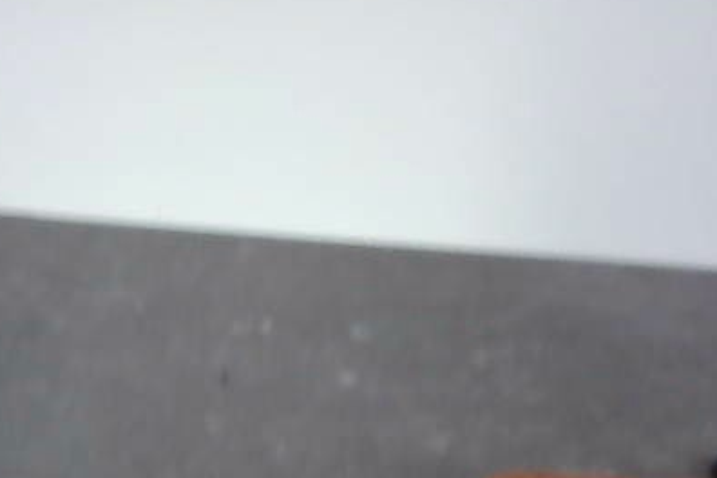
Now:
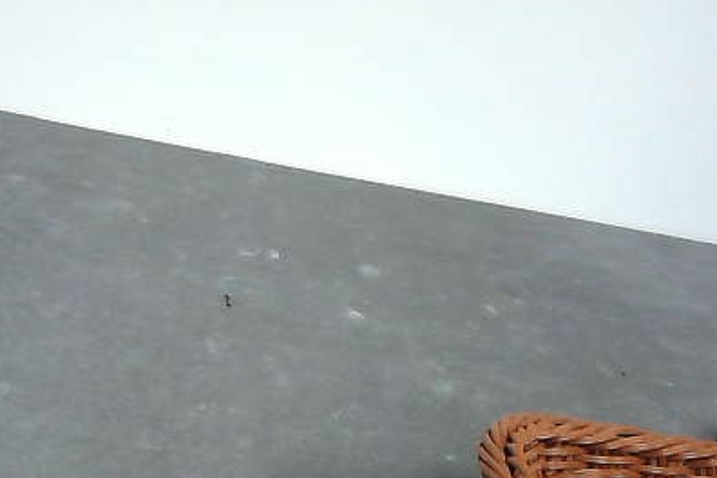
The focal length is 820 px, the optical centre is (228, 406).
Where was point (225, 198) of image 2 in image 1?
[217, 275]
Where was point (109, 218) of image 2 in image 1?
[107, 307]
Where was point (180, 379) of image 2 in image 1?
[183, 461]
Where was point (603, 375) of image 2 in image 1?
[594, 416]
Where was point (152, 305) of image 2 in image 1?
[153, 389]
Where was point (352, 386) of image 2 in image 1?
[348, 451]
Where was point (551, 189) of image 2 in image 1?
[531, 234]
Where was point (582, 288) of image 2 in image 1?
[568, 330]
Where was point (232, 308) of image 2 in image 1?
[229, 386]
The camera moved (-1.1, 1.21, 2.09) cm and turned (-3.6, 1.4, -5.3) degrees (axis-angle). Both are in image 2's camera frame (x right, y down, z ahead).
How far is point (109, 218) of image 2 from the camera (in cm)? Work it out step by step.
Match in image 1: (107, 307)
Lens distortion: small
Corrected for the turn = (107, 307) rotated by (3.6, -1.4, 5.3) degrees = (97, 242)
Disparity in y = 242 - 218 = 24 px
Pixels from centre = 242 - 406 = -164 px
Depth = (focal length * move down - pixels from centre * move ahead) / disparity = (820 * 1.21 - (-164) * 2.09) / 24 = (992.2 - (-342.76)) / 24 = 1334.96 / 24 = 55.6 cm
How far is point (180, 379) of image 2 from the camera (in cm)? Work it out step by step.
Match in image 1: (183, 461)
Lens distortion: small
Corrected for the turn = (183, 461) rotated by (3.6, -1.4, 5.3) degrees = (160, 404)
Disparity in y = 404 - 379 = 25 px
Pixels from centre = 404 - 406 = -2 px
Depth = (focal length * move down - pixels from centre * move ahead) / disparity = (820 * 1.21 - (-2) * 2.09) / 25 = (992.2 - (-4.18)) / 25 = 996.38 / 25 = 39.9 cm
